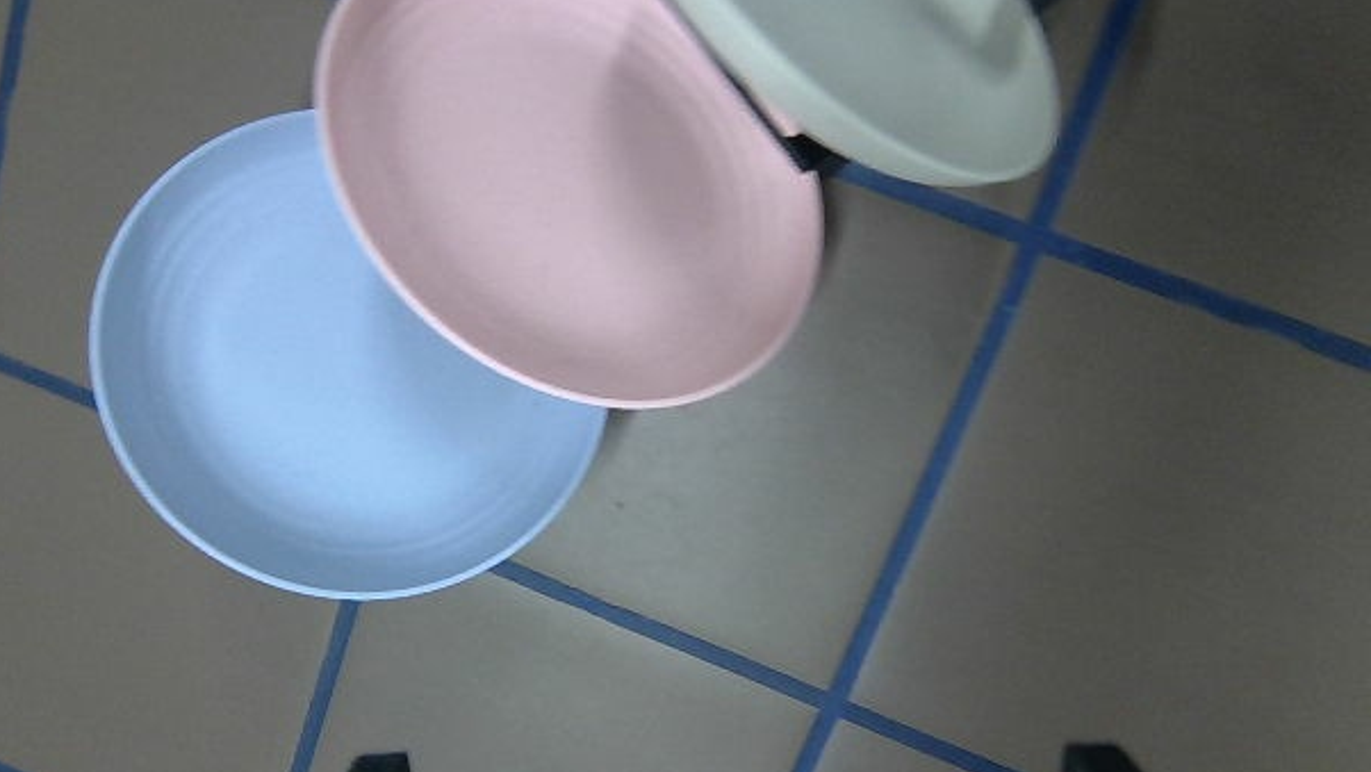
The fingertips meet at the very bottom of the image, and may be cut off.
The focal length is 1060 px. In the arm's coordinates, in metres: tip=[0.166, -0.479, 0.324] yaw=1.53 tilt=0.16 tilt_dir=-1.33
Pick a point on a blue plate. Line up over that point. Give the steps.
Blue plate: at (294, 422)
Going straight down, the gripper lands at: (792, 401)
Offset right in the picture: about -0.220 m
Offset up in the picture: about -0.003 m
Picture right, in the arm's axes = (cos(yaw), sin(yaw)) = (cos(1.53), sin(1.53)) = (0.041, 0.999)
Picture up, in the arm's axes = (-sin(yaw), cos(yaw)) = (-0.999, 0.041)
Move = offset right * picture right + offset up * picture up = -0.220 * (0.041, 0.999) + (-0.003) * (-0.999, 0.041) = (-0.006, -0.220) m
New position = tip + move = (0.166, -0.479) + (-0.006, -0.220) = (0.160, -0.699) m
Distance to move = sqrt((-0.006)^2 + (-0.220)^2) = 0.220 m
Already lined up (within 0.02 m)? 0.220 >= 0.02, so no
